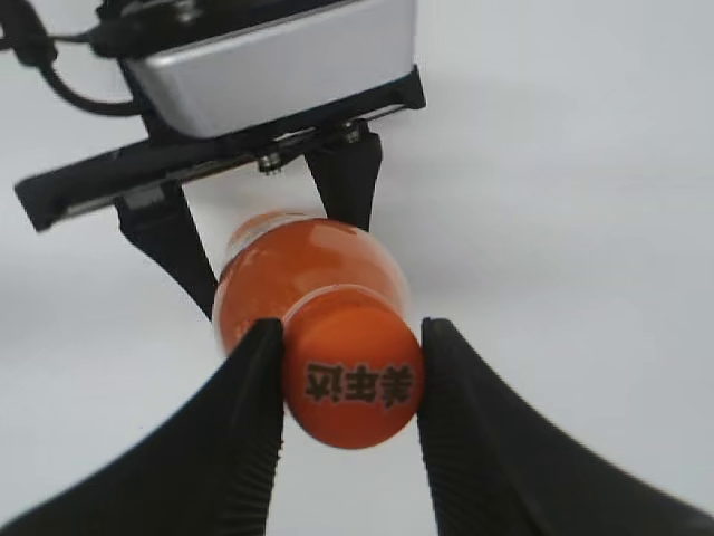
Prompt: How far does the camera sit from the cap at (351, 379)?
[A] 6.1cm
[B] 10.5cm
Response: B

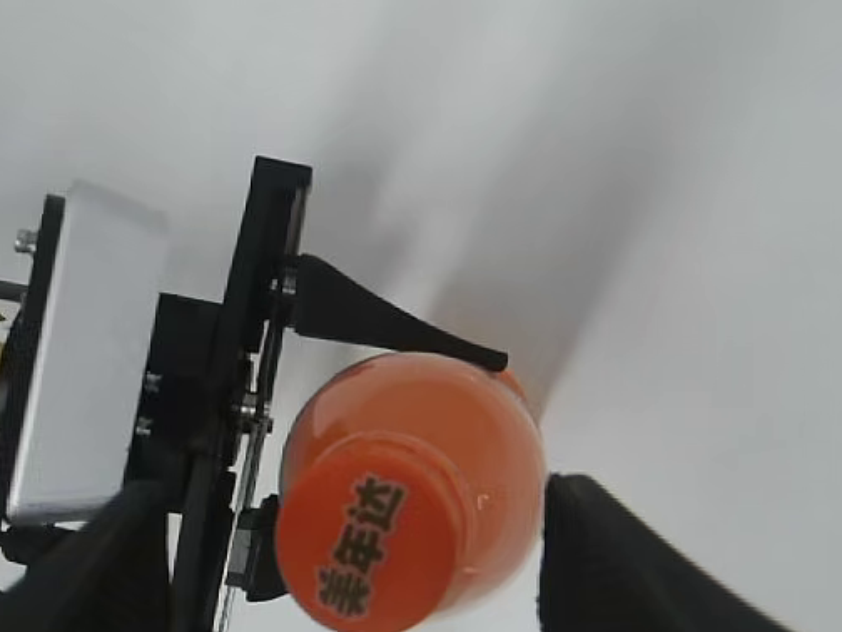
Prompt: How far does the camera sit from the cap at (368, 545)?
[A] 20.4cm
[B] 12.6cm
Response: B

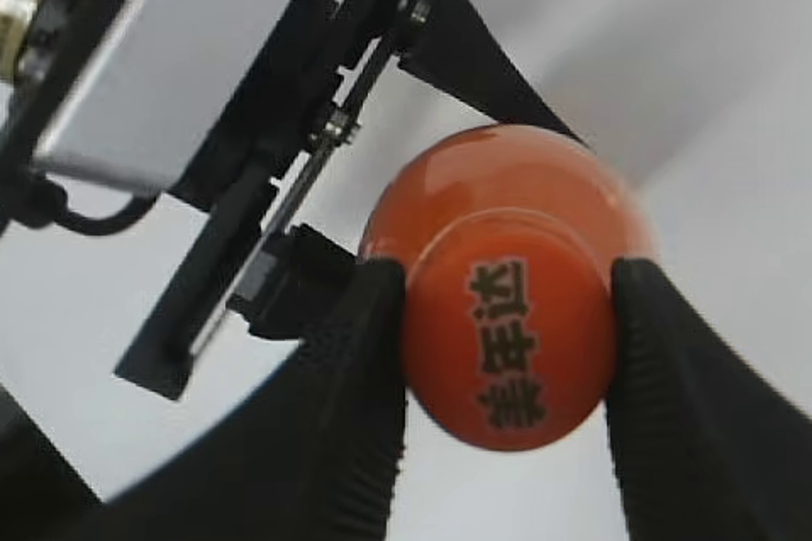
Prompt: How far does the camera sit from the orange cap at (511, 355)?
[A] 6.3cm
[B] 10.4cm
Response: B

